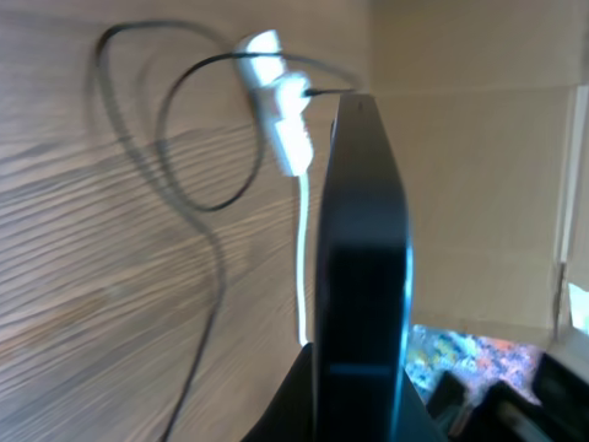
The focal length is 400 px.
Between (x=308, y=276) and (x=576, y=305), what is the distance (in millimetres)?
632

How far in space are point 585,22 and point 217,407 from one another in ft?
2.998

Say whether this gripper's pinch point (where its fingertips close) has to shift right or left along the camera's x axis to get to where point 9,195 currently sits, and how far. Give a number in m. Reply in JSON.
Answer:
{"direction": "left", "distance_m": 0.212}

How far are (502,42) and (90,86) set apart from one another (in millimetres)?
780

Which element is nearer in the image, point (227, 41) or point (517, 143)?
point (227, 41)

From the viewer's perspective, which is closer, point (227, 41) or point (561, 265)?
point (227, 41)

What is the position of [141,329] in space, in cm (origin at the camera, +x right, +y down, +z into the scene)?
(-15.1, 10.8, 41.1)

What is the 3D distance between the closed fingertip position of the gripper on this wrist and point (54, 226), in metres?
0.309

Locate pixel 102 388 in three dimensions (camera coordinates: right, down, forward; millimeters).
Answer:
(-173, 152, 377)

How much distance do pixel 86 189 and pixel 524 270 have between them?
89.5cm

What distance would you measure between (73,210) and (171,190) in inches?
4.15

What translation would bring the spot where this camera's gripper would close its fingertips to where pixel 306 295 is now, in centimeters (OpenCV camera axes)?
(1.4, 9.7, 61.2)

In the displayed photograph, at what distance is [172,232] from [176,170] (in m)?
0.067

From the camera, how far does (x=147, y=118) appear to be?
1.315ft

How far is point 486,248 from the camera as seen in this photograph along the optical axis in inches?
35.77

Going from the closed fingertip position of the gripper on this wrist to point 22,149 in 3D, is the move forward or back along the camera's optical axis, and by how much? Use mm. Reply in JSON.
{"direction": "forward", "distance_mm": 214}

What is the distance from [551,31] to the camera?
0.734 m

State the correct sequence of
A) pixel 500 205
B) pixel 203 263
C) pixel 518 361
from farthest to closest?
1. pixel 518 361
2. pixel 500 205
3. pixel 203 263

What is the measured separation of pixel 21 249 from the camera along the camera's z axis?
31.3 cm

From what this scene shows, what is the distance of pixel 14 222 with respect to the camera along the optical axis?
0.307m

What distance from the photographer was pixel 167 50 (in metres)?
0.416

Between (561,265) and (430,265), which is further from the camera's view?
(430,265)

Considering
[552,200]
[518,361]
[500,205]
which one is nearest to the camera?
[552,200]

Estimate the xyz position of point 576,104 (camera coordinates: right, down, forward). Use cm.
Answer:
(56.4, -23.3, 74.5)

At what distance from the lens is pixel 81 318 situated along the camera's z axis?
1.169 feet

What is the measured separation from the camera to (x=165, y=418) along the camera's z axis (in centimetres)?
44.4

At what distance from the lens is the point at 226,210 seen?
0.511 meters
